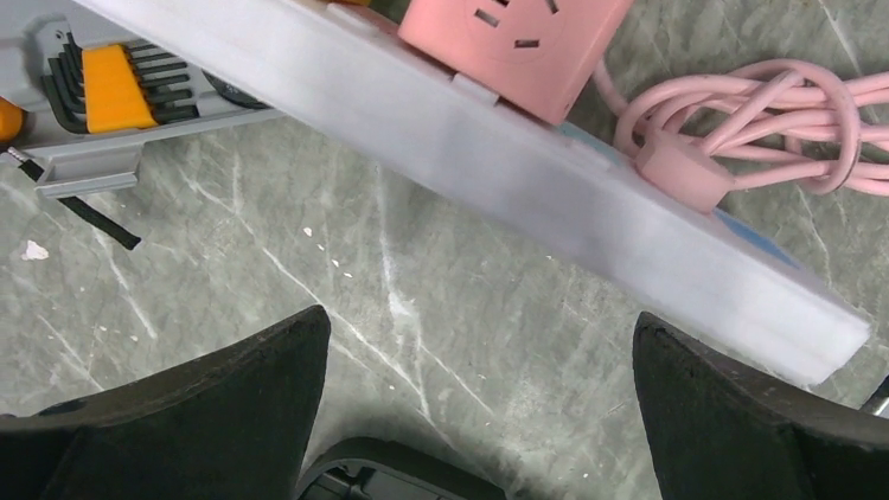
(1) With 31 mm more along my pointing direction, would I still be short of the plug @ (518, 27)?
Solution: yep
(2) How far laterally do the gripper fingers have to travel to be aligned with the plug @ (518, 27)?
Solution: 1.1 cm right, roughly.
